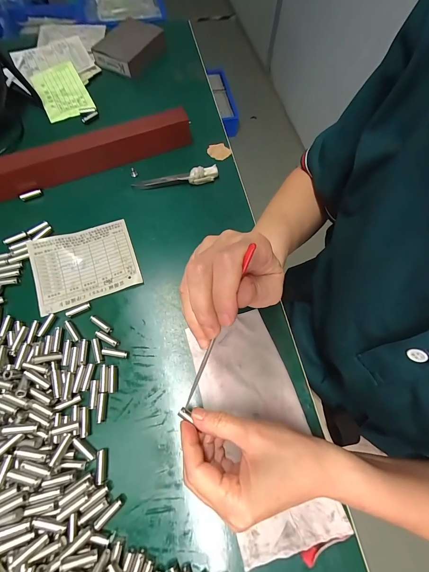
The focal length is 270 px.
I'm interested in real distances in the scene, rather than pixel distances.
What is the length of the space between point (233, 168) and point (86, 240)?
0.703 ft

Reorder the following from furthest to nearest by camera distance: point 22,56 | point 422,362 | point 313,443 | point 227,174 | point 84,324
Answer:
1. point 22,56
2. point 227,174
3. point 84,324
4. point 313,443
5. point 422,362

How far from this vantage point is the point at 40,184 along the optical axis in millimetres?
345

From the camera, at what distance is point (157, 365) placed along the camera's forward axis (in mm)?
265

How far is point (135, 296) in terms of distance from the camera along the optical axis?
291 millimetres

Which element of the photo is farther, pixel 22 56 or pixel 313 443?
pixel 22 56

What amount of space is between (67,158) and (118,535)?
0.379 meters

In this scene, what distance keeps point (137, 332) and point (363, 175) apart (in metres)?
0.246

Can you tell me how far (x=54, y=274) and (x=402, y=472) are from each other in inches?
14.45

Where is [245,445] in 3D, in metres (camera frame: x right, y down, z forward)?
(0.022, 0.115, 0.194)

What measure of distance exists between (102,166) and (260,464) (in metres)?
0.372

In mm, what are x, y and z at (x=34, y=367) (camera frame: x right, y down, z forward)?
(-166, 75, 248)

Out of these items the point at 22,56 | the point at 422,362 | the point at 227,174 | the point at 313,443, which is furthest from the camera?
the point at 22,56

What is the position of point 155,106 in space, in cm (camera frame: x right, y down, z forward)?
(-10.0, -30.5, 45.8)

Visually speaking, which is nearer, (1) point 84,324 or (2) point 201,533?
(2) point 201,533

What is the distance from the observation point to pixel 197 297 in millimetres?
161

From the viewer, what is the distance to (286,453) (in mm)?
186

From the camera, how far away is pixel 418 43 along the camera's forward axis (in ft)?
0.520

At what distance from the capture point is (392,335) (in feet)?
0.575

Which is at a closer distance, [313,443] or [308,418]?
[313,443]

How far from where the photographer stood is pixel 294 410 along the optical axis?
0.244 m

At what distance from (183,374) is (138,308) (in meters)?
0.084

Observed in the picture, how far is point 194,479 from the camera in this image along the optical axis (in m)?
0.182
